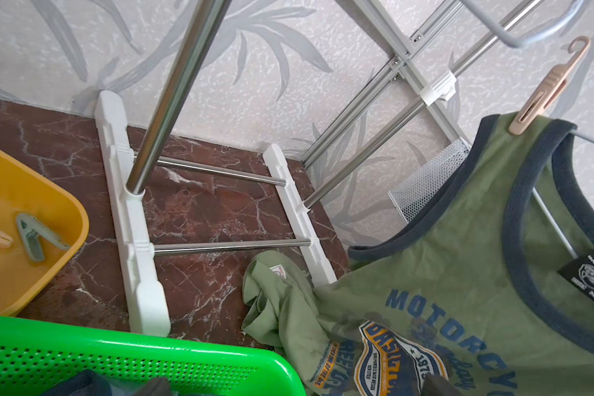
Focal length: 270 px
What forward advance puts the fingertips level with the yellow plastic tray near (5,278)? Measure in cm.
17.3
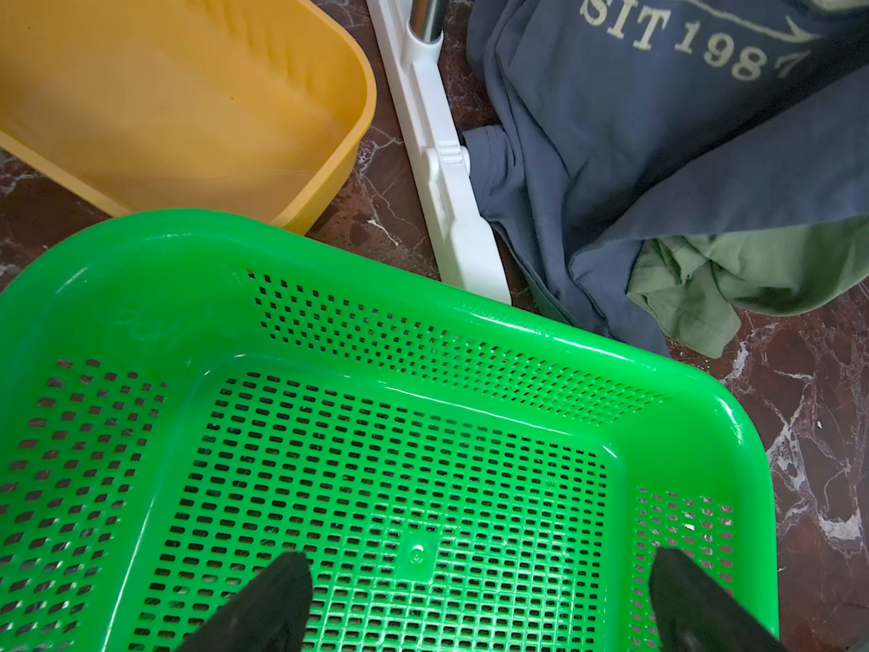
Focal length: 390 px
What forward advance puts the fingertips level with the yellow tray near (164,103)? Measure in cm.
23.4
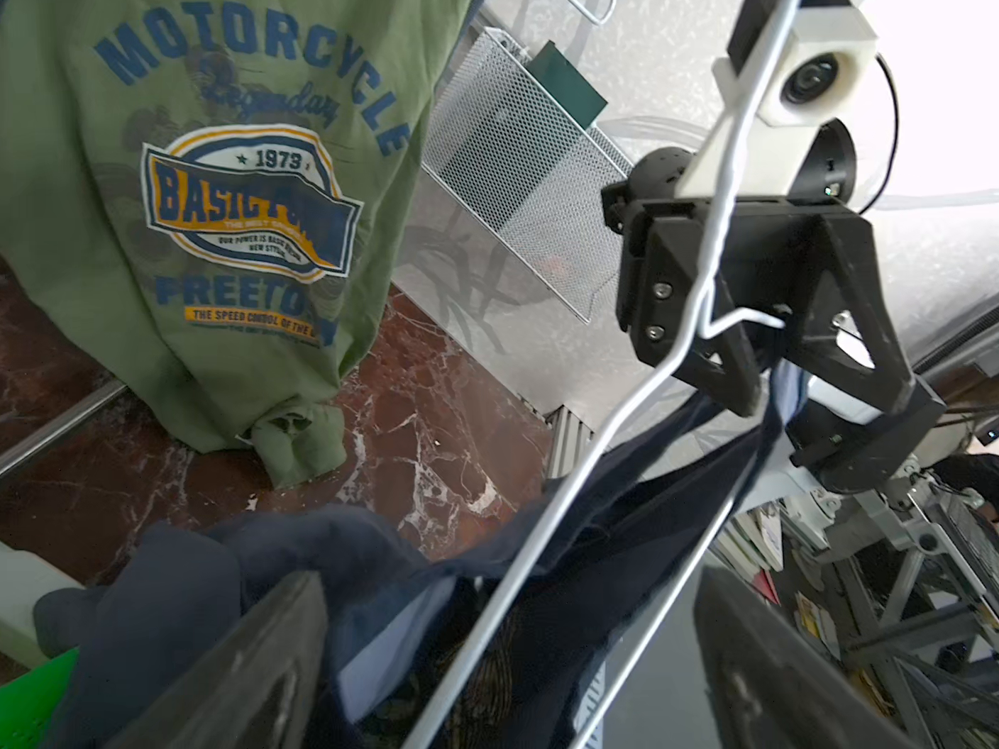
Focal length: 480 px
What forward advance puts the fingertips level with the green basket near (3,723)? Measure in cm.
5.8
